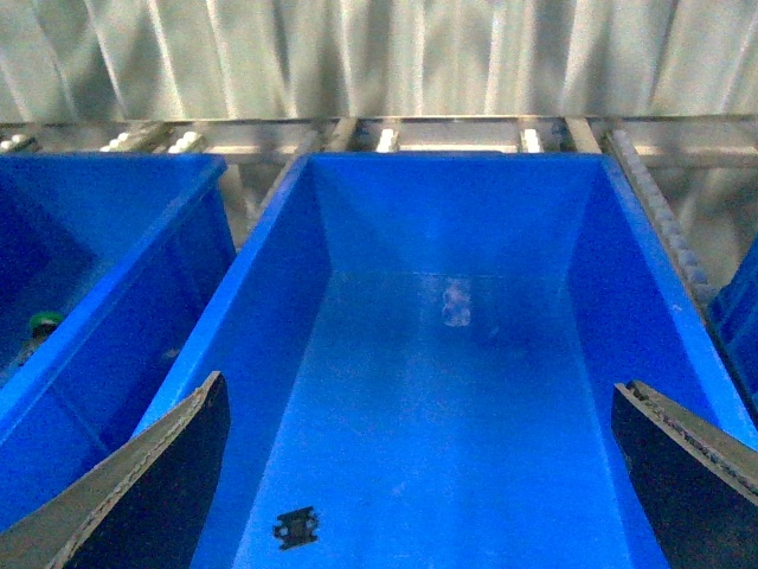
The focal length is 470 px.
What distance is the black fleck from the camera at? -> 15.5 in.
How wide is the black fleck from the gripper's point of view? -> 1.6 in.
